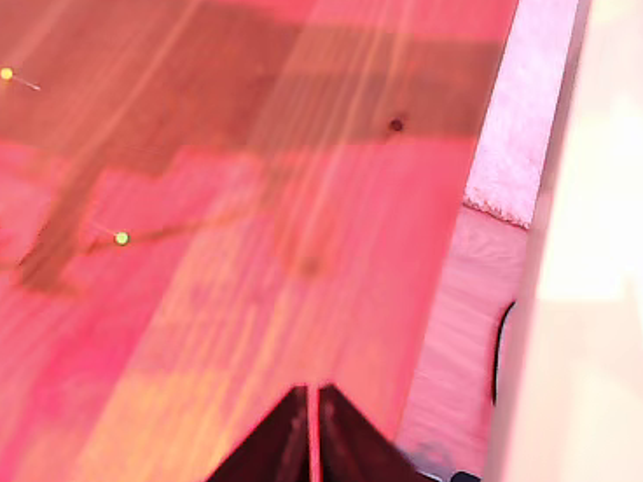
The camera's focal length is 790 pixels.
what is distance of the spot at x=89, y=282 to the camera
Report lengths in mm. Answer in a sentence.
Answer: Looking through the camera, the spot at x=89, y=282 is about 252 mm away.
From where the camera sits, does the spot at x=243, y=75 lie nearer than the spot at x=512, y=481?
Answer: no
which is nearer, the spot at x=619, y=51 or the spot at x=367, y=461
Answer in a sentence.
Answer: Measured from the camera, the closer of the spot at x=619, y=51 and the spot at x=367, y=461 is the spot at x=367, y=461.
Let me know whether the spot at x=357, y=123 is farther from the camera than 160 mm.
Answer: yes
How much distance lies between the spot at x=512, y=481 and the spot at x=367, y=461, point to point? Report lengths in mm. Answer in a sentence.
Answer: As the crow flies, the spot at x=512, y=481 to the spot at x=367, y=461 is 153 mm.
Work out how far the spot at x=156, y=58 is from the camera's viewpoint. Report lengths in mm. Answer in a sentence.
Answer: From the lens, the spot at x=156, y=58 is about 308 mm away.
